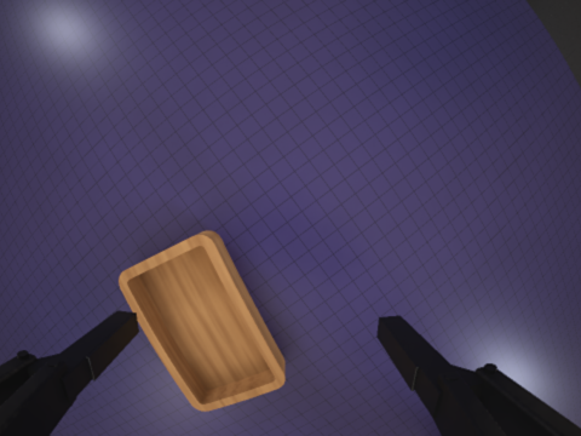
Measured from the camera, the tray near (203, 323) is 18 centimeters away.
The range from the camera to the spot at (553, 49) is 18 centimeters.
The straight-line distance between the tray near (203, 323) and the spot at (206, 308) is 1 centimeter.
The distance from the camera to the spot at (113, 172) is 18 centimeters.
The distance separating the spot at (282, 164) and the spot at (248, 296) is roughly 8 centimeters.
